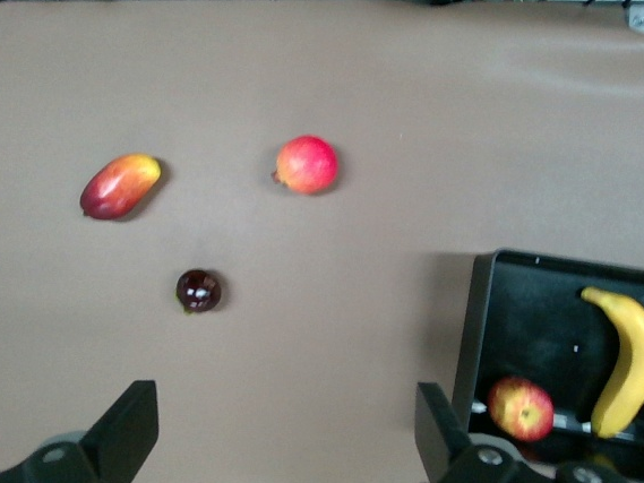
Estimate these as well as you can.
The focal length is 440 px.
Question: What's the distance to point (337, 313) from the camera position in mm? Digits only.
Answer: 617

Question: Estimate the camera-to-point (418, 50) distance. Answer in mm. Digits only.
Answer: 607

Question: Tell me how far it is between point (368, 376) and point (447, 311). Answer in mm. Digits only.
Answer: 142

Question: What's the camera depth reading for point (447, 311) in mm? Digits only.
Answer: 608

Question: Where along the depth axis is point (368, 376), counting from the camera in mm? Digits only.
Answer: 616

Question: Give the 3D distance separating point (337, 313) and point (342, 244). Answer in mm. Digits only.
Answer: 97

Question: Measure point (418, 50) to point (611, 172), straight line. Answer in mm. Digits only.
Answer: 310

